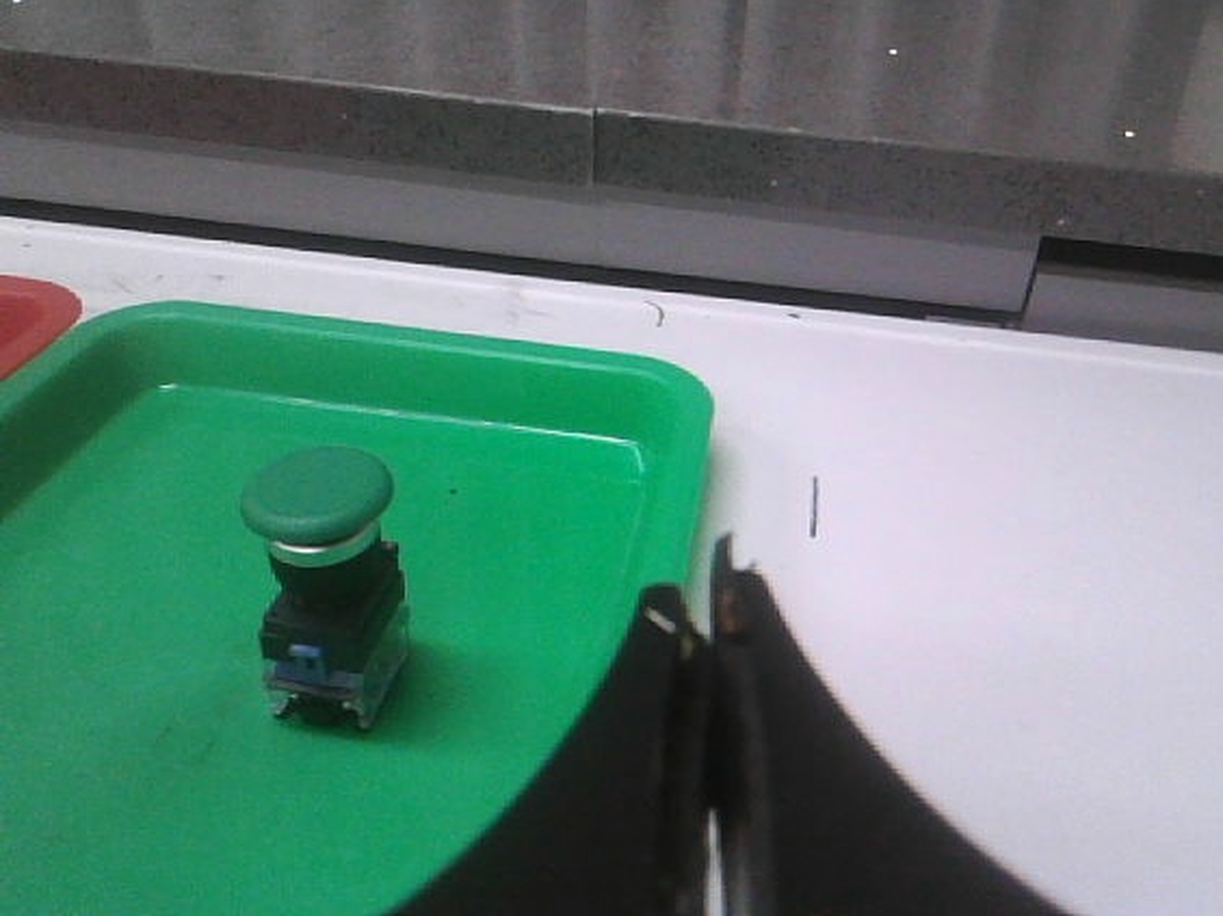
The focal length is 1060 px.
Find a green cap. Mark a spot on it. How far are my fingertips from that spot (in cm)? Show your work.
Where the fingertips would meet: pixel (713, 663), depth ≈ 11.7 cm
Green cap: pixel (319, 494), depth ≈ 28.2 cm
Forward = object depth - fingertip depth = 28.2 - 11.7 = 16.5 cm
Right of the fingertips ≈ -10.0 cm
Down from the fingertips ≈ 0.1 cm
Total distance = sqrt(forward^2 + right^2 + down^2) = sqrt(16.5^2 + (-10.0)^2 + 0.1^2) = 19.3 cm
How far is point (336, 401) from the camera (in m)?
0.446
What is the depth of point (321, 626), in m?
0.290
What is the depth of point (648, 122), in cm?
51.0
